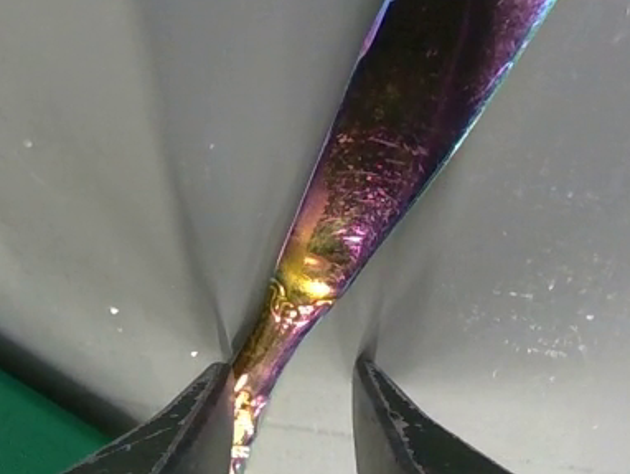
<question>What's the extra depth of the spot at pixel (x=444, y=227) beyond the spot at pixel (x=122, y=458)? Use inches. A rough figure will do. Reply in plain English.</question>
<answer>Around 1 in, I think.</answer>
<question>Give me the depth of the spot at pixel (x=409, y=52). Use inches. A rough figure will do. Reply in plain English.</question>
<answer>The spot at pixel (x=409, y=52) sits about 3 in away.</answer>
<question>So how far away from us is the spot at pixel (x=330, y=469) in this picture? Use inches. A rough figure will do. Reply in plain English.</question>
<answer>It's about 7 in away.</answer>
